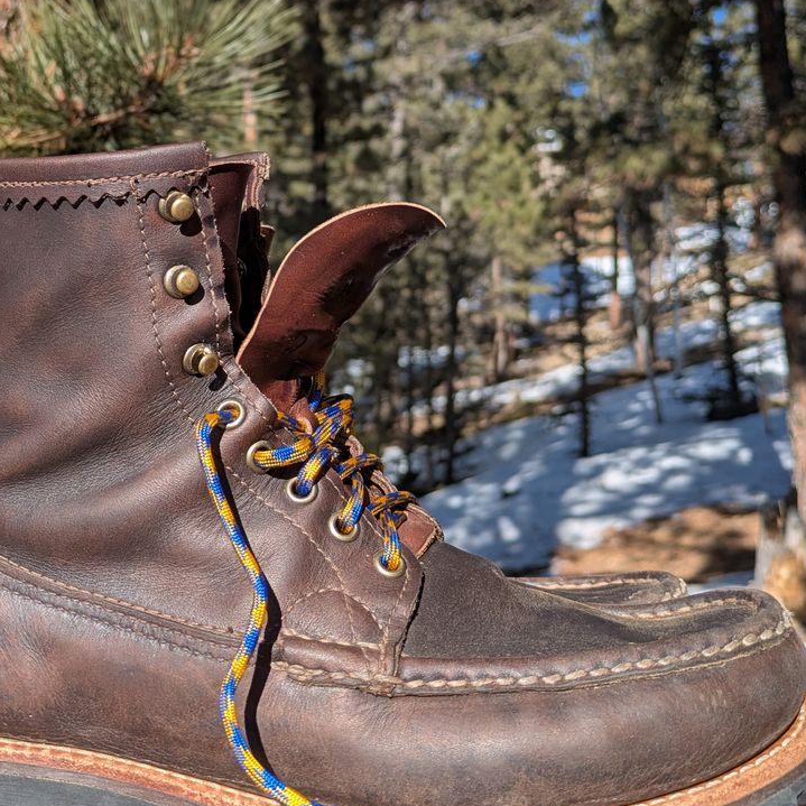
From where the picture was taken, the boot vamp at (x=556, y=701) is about 0.474 m away.
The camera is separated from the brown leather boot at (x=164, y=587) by 0.503 m.
